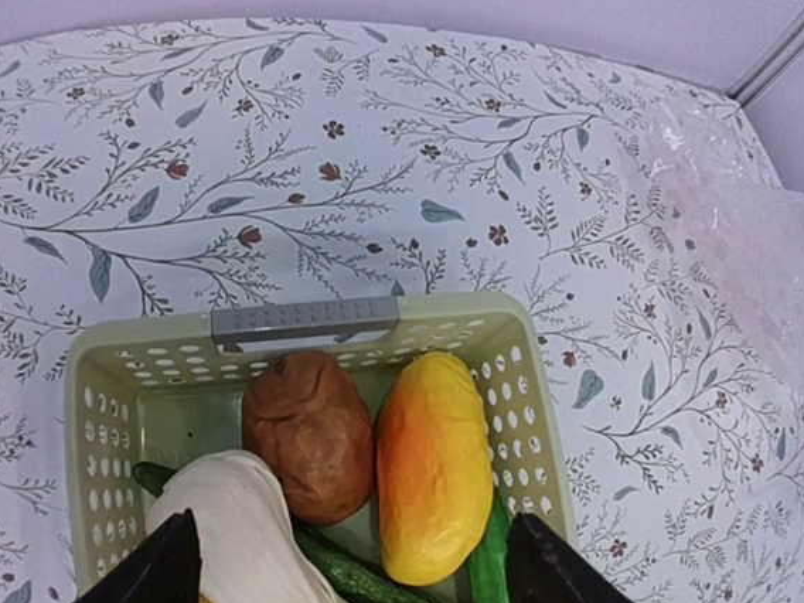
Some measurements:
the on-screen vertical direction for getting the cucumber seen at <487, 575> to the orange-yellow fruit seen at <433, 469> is up
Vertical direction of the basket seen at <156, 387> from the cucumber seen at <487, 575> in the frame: up
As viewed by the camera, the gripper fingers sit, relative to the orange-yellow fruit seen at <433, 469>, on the left.
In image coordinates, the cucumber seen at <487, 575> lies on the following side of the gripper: right.
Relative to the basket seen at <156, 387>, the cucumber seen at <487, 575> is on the right in the image.
